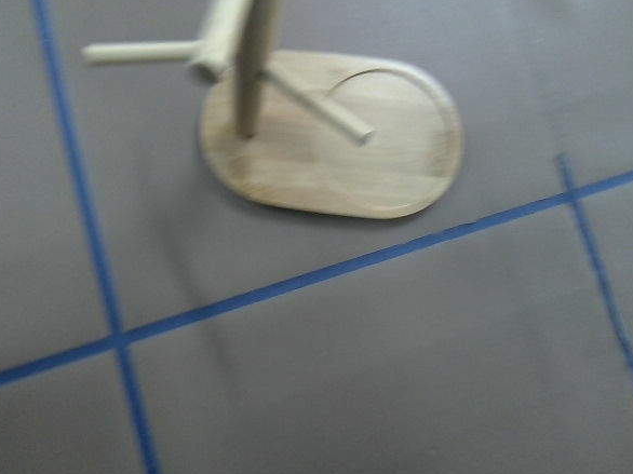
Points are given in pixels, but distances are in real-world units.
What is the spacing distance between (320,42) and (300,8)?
1.40 inches

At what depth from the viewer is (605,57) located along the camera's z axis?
0.484 meters

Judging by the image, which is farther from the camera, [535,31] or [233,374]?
[535,31]

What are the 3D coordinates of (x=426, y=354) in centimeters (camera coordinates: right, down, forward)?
(8.9, 9.6, 40.9)

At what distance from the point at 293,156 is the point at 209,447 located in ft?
0.762

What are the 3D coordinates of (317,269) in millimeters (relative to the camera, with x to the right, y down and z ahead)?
(0, 26, 405)

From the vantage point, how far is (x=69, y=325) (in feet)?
1.208

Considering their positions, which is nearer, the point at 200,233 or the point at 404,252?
the point at 200,233

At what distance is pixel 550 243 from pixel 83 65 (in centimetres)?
41.9

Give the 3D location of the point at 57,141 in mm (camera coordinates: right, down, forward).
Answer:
(-200, -74, 388)

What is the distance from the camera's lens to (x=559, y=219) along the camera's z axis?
44.9 cm

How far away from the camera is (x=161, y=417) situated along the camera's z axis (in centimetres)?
36.9

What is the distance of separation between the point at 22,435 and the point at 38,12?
325 millimetres

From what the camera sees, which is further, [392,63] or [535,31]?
[535,31]

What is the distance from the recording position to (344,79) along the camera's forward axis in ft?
1.390

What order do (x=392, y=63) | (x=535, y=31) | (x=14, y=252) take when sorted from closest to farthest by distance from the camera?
(x=14, y=252) → (x=392, y=63) → (x=535, y=31)

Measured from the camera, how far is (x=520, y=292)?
17.00 inches

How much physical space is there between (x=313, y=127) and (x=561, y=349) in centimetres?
28.2

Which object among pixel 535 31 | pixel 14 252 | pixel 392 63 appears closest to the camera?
pixel 14 252

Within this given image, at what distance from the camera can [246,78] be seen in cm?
30.3

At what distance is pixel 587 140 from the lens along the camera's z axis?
466 mm

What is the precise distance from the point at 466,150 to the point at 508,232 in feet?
0.264

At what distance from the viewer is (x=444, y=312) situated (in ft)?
1.370
